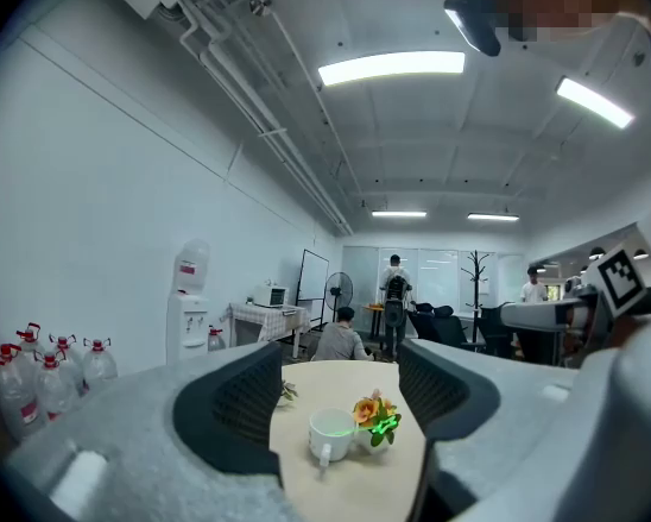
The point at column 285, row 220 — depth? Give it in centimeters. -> 300.2 cm.
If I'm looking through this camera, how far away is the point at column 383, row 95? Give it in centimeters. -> 189.8 cm.
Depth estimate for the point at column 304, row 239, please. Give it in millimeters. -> 3626 mm.
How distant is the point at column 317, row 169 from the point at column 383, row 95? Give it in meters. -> 1.901 m.
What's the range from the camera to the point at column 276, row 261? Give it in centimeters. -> 283.0 cm.
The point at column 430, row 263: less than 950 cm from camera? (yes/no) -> Yes.
